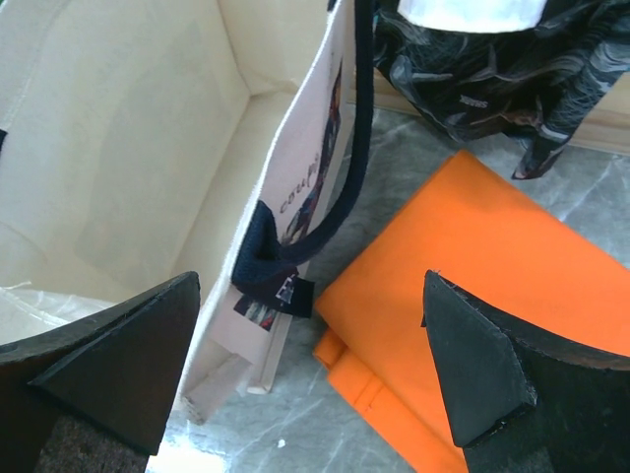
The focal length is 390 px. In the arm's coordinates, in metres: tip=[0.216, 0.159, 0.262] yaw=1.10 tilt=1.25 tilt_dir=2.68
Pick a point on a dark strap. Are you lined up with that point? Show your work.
Dark strap: pixel (266, 270)
Spot straight below the gripper: (320, 345)
Error right in the image ~ -0.020 m
Error up in the image ~ 0.011 m
Image right, in the arm's axes = (cos(yaw), sin(yaw)) = (cos(1.10), sin(1.10)) = (0.454, 0.891)
Image up, in the arm's axes = (-sin(yaw), cos(yaw)) = (-0.891, 0.454)
Move = error right * image right + error up * image up = -0.020 * (0.454, 0.891) + 0.011 * (-0.891, 0.454) = (-0.019, -0.013) m
New position = tip + move = (0.216, 0.159) + (-0.019, -0.013) = (0.197, 0.146) m
Distance to move = sqrt((-0.019)**2 + (-0.013)**2) = 0.023 m
Lined up (within 0.02 m)? 0.023 >= 0.02, so no
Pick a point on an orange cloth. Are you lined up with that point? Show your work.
Orange cloth: pixel (469, 227)
Spot straight below the gripper: (320, 345)
Error right in the image ~ 0.151 m
Error up in the image ~ 0.117 m
Image right, in the arm's axes = (cos(yaw), sin(yaw)) = (cos(1.10), sin(1.10)) = (0.454, 0.891)
Image up, in the arm's axes = (-sin(yaw), cos(yaw)) = (-0.891, 0.454)
Move = error right * image right + error up * image up = 0.151 * (0.454, 0.891) + 0.117 * (-0.891, 0.454) = (-0.036, 0.188) m
New position = tip + move = (0.216, 0.159) + (-0.036, 0.188) = (0.180, 0.347) m
Distance to move = sqrt((-0.036)**2 + 0.188**2) = 0.191 m
Lined up (within 0.02 m)? 0.191 >= 0.02, so no
